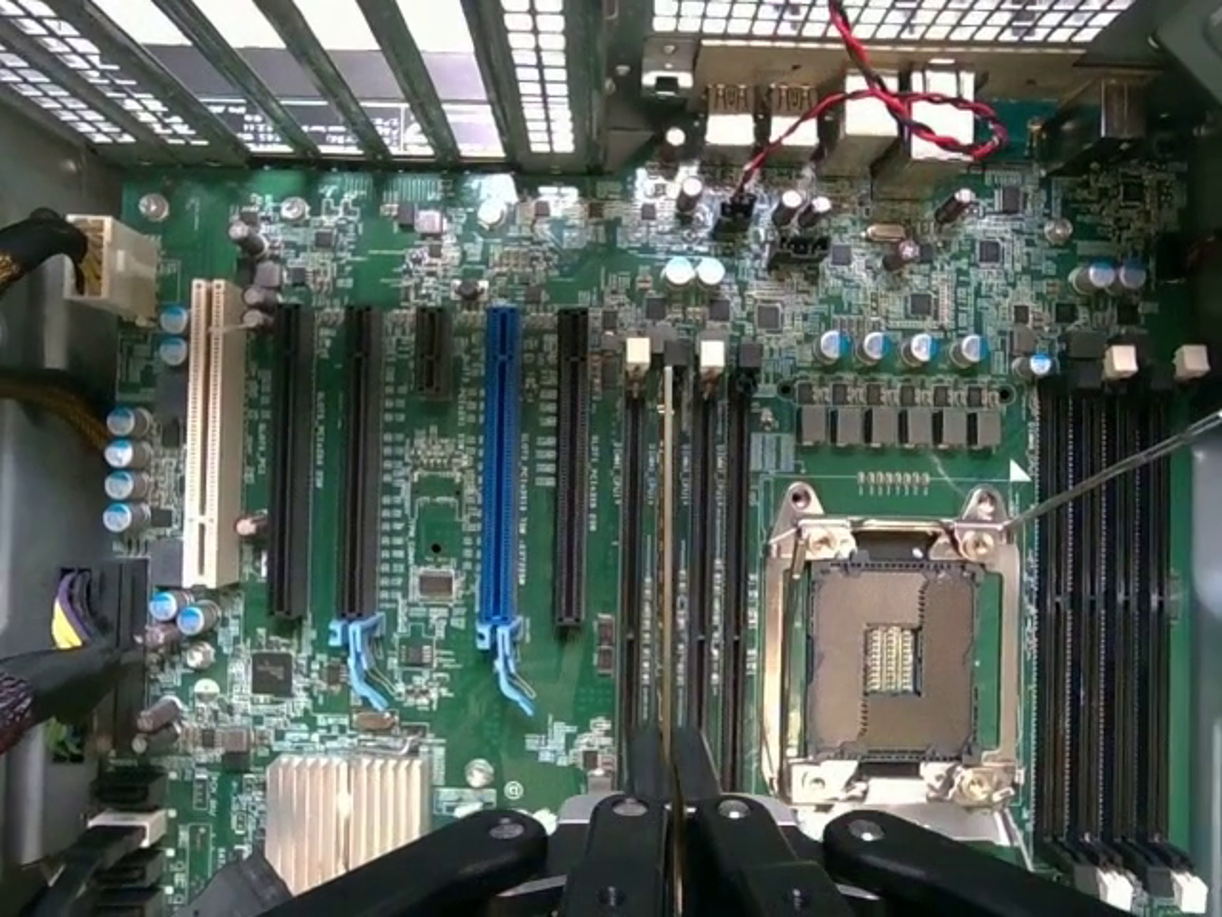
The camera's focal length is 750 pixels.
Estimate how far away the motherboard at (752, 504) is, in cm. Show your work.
Real size ≈ 31.6 cm
Edges: (113, 498), (1183, 509)
Size in the image = √((1183 - 113)² + (509 - 498)²) = 1070 px
Depth = focal length · real size / size in the image = 750 · 31.6 / 1070 = 22.1 cm
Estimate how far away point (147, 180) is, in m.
0.223
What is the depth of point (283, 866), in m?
0.213
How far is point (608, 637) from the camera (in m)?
0.222
